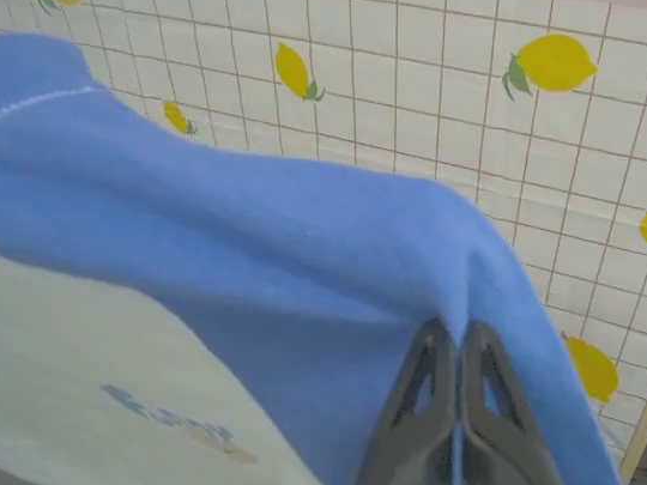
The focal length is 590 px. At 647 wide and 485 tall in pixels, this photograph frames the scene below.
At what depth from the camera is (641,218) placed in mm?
553

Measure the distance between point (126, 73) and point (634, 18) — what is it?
614 millimetres

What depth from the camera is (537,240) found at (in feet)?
2.061

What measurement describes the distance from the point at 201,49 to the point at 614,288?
54.7 centimetres

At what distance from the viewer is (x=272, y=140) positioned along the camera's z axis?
75.0 cm

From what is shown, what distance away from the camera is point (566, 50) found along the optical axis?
0.522 m

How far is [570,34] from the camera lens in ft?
1.686

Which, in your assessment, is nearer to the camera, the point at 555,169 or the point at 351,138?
the point at 555,169

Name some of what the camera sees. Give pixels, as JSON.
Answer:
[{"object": "garment", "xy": [64, 249]}]

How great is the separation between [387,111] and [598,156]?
229 mm

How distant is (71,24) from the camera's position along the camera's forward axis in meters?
0.824

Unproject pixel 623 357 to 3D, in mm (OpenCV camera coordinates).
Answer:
(352, 135, 642)

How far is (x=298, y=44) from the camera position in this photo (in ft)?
2.191

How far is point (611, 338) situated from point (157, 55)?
64.4 cm

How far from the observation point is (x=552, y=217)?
1.987 ft

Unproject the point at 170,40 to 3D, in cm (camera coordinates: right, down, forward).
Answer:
(-17.5, -23.7, 75.5)
